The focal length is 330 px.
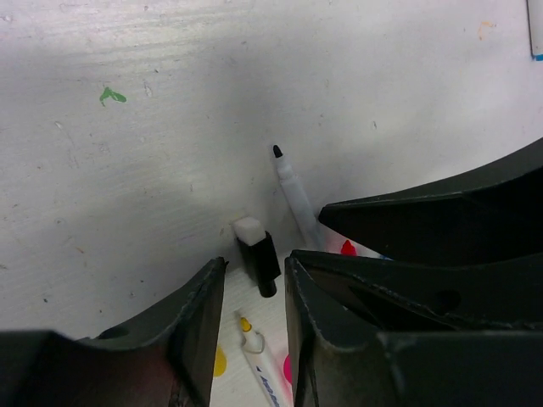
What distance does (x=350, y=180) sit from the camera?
0.181 m

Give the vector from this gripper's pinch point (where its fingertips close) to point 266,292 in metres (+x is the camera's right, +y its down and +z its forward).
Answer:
(0.003, 0.018, 0.013)

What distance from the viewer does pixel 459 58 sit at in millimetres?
203

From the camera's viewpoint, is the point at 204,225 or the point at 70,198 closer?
the point at 70,198

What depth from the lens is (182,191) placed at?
5.21 inches

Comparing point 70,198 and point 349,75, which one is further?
point 349,75

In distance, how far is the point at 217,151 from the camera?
13.5cm

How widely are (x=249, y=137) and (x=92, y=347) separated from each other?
0.112 m

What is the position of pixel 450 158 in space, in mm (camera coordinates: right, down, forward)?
(120, -33, 228)

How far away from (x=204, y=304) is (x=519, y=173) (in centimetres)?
10.7

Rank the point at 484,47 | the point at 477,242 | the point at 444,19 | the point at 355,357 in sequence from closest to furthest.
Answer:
the point at 355,357 → the point at 477,242 → the point at 444,19 → the point at 484,47

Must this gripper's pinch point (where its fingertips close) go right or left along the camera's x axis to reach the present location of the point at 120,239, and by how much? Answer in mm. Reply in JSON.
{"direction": "left", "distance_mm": 51}

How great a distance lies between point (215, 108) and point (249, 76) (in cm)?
1.9

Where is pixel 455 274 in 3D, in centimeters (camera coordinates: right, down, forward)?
(5.2, 2.0, 9.5)

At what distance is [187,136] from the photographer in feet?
0.417

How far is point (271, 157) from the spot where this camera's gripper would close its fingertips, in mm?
47

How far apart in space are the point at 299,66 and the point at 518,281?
0.373ft

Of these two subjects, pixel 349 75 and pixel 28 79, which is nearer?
pixel 28 79

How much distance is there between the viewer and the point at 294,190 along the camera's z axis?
0.161m

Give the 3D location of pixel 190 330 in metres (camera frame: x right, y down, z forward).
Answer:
(-0.020, 0.029, 0.077)

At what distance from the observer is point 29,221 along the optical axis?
0.107m

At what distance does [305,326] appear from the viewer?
0.247 feet

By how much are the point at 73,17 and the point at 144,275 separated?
3.64 inches

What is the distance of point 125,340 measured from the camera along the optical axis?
0.200 ft

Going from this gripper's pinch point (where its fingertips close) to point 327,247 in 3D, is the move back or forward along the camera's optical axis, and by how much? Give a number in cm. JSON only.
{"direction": "forward", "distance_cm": 3.7}

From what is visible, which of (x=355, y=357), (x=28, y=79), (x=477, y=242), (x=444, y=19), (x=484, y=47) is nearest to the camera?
(x=355, y=357)
